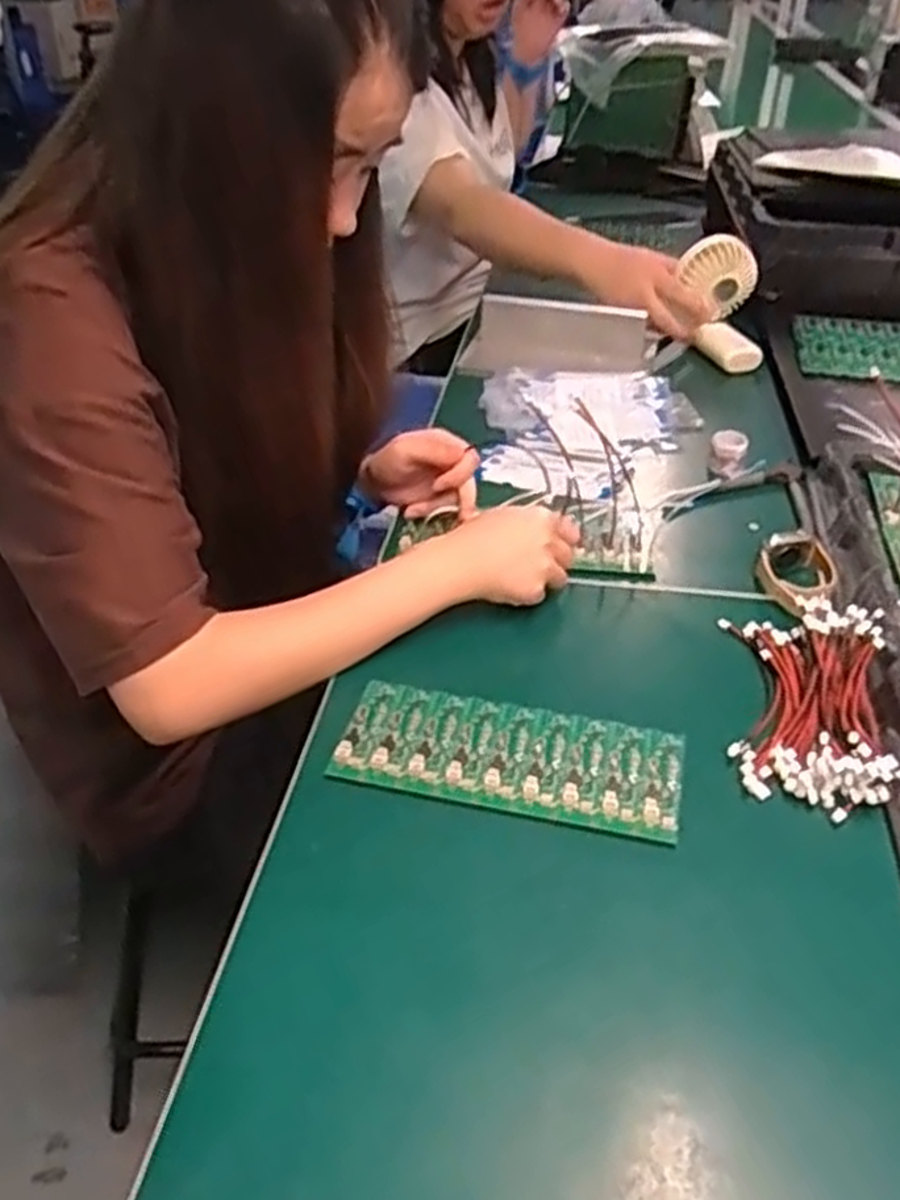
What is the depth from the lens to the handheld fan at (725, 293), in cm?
103.3
